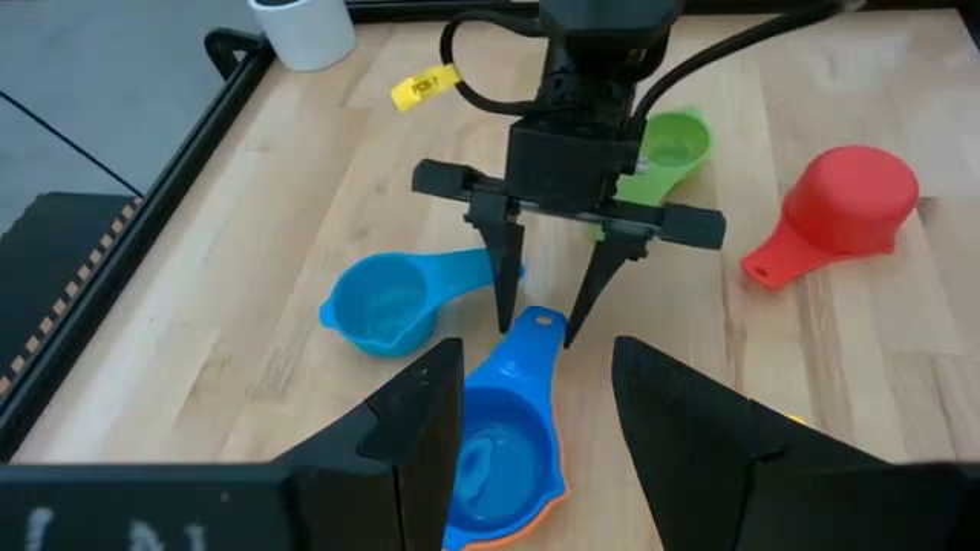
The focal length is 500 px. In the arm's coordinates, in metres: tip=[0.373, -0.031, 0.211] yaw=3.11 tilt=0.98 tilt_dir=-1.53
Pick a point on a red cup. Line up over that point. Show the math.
Red cup: at (849, 204)
Spot straight below the gripper: (550, 515)
Offset right in the image: about 0.213 m
Offset up in the image: about 0.188 m
Image right, in the arm's axes = (cos(yaw), sin(yaw)) = (cos(3.11), sin(3.11)) = (-1.000, 0.032)
Image up, in the arm's axes = (-sin(yaw), cos(yaw)) = (-0.032, -1.000)
Move = offset right * image right + offset up * image up = 0.213 * (-1.000, 0.032) + 0.188 * (-0.032, -1.000) = (-0.219, -0.181) m
Goal = tip + move = (0.373, -0.031) + (-0.219, -0.181) = (0.154, -0.212) m
Distance to move = sqrt((-0.219)^2 + (-0.181)^2) = 0.284 m
Lined up already (within 0.02 m)? 0.284 >= 0.02, so no
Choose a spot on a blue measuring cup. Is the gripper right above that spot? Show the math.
Blue measuring cup: at (392, 290)
Spot straight below the gripper: (550, 515)
Offset right in the image: about -0.108 m
Offset up in the image: about 0.165 m
Image right, in the arm's axes = (cos(yaw), sin(yaw)) = (cos(3.11), sin(3.11)) = (-1.000, 0.032)
Image up, in the arm's axes = (-sin(yaw), cos(yaw)) = (-0.032, -1.000)
Move = offset right * image right + offset up * image up = -0.108 * (-1.000, 0.032) + 0.165 * (-0.032, -1.000) = (0.103, -0.168) m
Goal = tip + move = (0.373, -0.031) + (0.103, -0.168) = (0.476, -0.199) m
Distance to move = sqrt(0.103^2 + (-0.168)^2) = 0.197 m
Lined up (within 0.02 m)? 0.197 >= 0.02, so no
